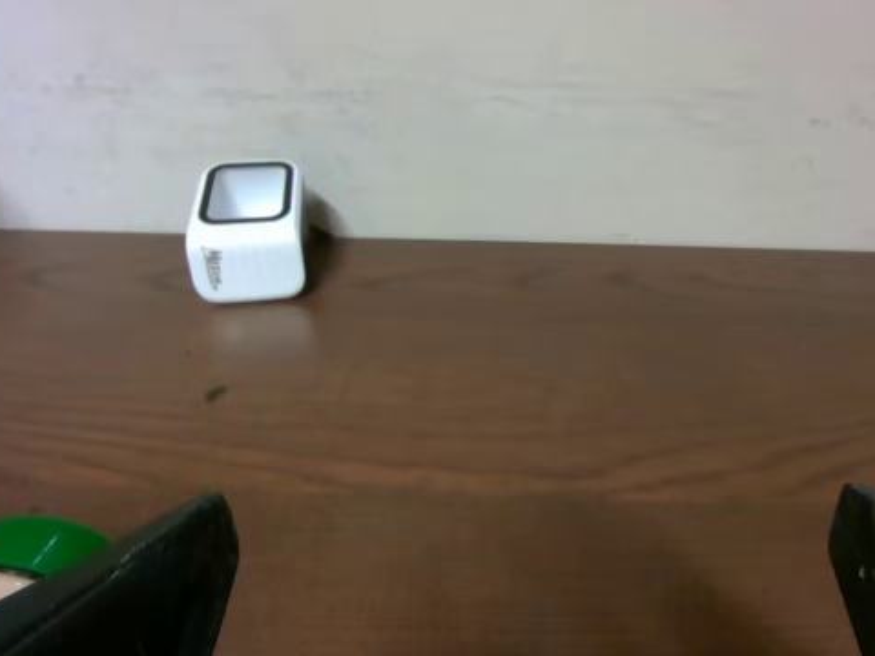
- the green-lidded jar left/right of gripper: left
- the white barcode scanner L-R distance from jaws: 22 cm left
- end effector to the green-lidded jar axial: 8 cm
